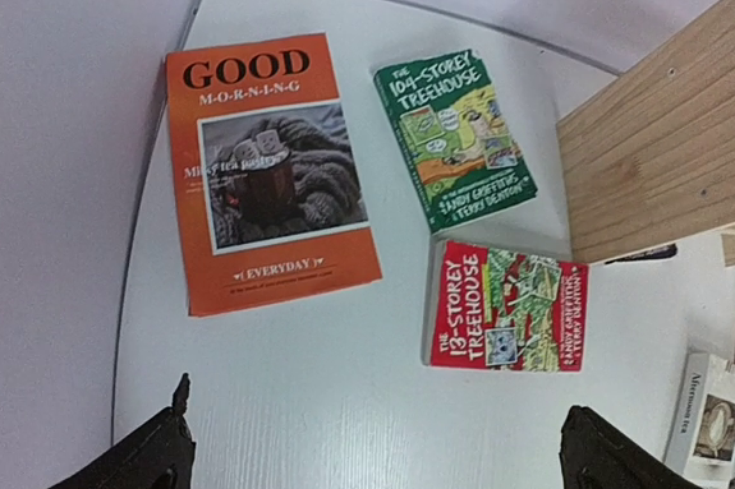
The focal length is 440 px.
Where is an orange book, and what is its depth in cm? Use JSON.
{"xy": [274, 225], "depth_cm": 38.4}
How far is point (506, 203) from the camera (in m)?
0.470
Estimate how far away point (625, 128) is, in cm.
42.7
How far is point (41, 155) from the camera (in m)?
0.201
